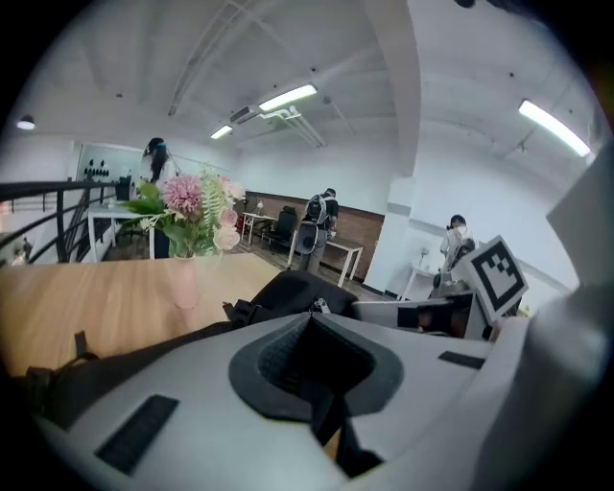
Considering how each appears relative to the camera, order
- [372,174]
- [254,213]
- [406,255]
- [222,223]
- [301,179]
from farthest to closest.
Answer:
[254,213], [301,179], [372,174], [406,255], [222,223]

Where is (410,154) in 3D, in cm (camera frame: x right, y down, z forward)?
(130.4, -111.6, 143.4)

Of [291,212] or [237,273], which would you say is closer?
[237,273]

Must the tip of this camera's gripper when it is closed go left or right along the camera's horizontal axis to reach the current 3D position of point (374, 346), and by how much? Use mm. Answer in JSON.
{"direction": "right", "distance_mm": 24}

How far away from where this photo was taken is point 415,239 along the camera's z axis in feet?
6.96

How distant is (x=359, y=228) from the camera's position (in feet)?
9.07

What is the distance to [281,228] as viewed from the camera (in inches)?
138.29

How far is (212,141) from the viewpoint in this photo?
3.73 metres

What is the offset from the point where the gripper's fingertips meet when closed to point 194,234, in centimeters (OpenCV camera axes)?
(-19.4, -6.7, 9.3)

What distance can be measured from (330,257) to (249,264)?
2491 millimetres

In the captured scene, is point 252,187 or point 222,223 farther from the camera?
point 252,187

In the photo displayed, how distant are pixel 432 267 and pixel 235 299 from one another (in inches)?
110.58

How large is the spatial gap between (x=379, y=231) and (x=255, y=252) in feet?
8.43

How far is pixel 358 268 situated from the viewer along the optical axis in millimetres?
2800

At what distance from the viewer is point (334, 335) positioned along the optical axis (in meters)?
0.08

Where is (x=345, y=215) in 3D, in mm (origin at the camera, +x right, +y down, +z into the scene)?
(795, -566, 2884)

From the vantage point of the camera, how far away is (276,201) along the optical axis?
3.83 meters

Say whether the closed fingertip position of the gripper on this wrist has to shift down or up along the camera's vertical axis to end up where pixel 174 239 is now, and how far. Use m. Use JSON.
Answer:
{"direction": "up", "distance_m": 0.059}

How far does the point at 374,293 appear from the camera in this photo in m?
2.36

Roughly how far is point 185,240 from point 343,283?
2.64m

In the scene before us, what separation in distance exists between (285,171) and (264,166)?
92.4cm

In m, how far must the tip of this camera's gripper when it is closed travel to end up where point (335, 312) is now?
0.04

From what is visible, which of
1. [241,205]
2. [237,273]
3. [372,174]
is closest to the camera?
[237,273]

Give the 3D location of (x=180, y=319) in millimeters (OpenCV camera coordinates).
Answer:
(-271, 166, 229)

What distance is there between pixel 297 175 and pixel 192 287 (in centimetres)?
357.1

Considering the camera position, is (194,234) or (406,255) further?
(406,255)

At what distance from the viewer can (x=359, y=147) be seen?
2576 millimetres
